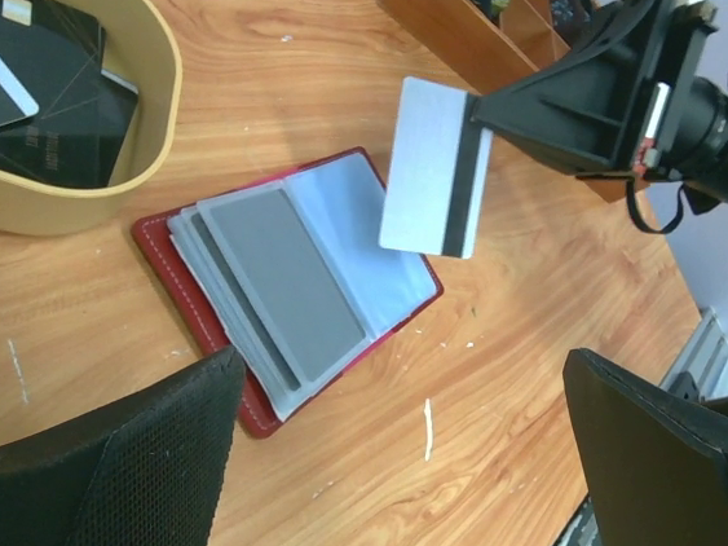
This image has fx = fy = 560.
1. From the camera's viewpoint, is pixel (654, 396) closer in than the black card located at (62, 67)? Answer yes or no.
yes
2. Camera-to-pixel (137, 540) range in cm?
9.3
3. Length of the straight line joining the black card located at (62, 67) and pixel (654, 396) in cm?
22.6
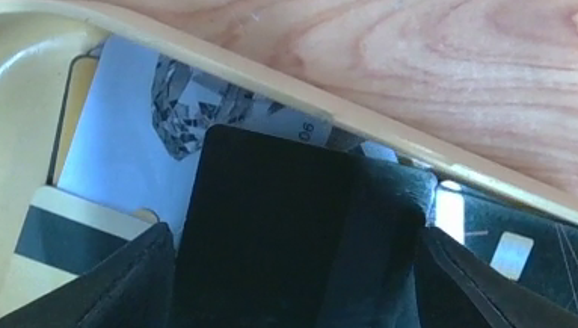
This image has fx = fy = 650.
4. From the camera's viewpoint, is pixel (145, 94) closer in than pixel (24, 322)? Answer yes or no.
no
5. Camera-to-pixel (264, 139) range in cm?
14.6
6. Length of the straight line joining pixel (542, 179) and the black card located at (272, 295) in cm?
8.0
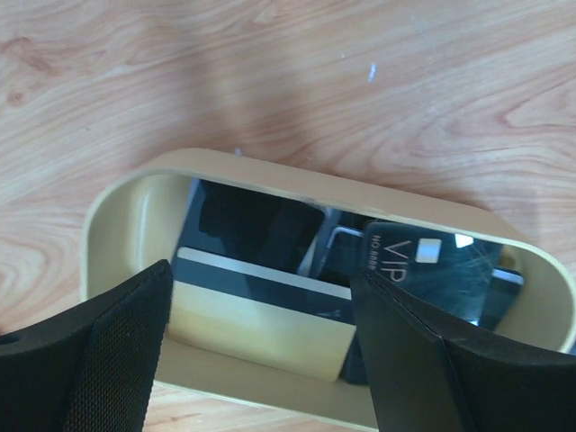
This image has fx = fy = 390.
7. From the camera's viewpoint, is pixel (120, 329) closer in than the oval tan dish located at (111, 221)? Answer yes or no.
yes
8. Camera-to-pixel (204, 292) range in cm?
18.0
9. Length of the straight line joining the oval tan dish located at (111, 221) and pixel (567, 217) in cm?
19.9
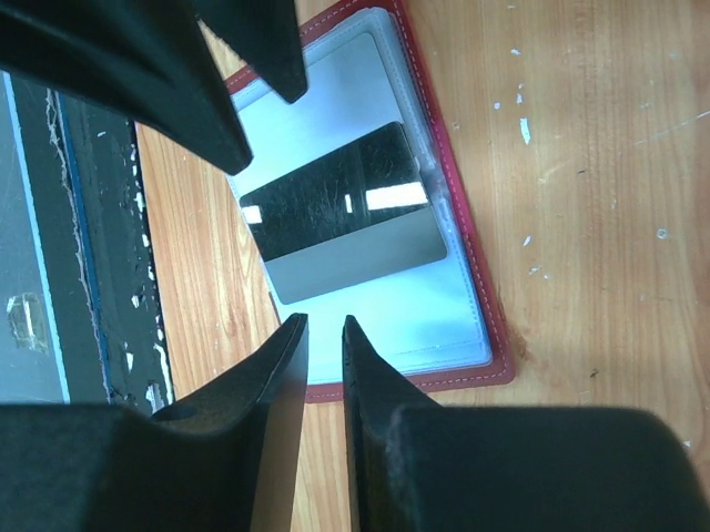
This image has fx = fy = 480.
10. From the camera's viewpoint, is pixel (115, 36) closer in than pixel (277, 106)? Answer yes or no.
yes
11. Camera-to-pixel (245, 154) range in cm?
13.9
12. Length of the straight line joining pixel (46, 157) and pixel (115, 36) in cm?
25.7
